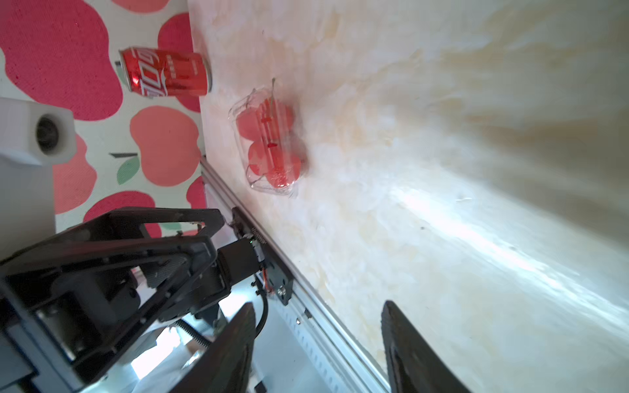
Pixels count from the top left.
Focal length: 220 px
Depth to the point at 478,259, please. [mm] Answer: Looks like 134 mm.
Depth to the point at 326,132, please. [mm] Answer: Looks like 202 mm.
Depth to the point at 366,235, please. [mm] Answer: Looks like 196 mm.
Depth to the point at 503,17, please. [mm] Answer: Looks like 103 mm.
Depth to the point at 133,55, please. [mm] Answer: Looks like 312 mm.
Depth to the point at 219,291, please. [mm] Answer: Looks like 322 mm.
